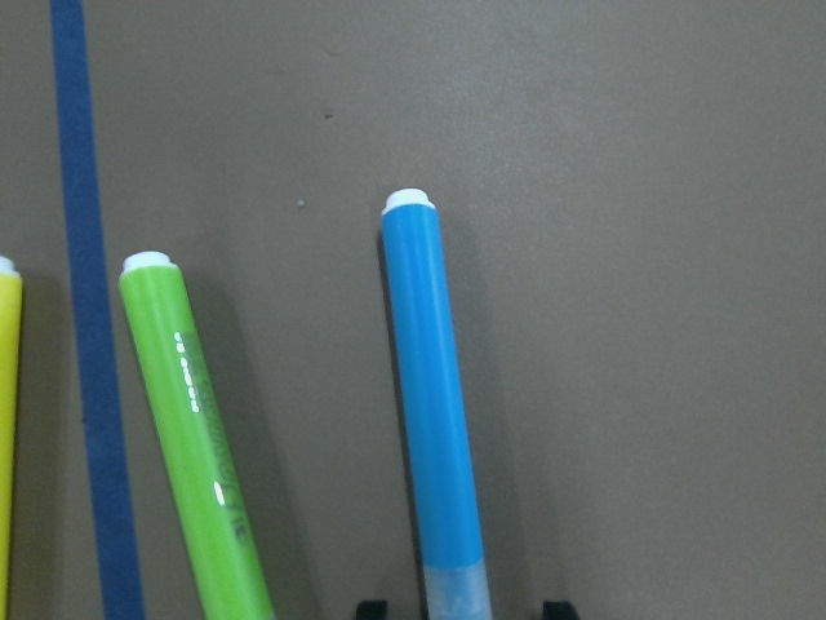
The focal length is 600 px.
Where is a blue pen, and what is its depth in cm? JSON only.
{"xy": [422, 326], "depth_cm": 14.9}
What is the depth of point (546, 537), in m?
0.16
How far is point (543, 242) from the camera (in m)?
0.17
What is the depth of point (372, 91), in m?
0.18
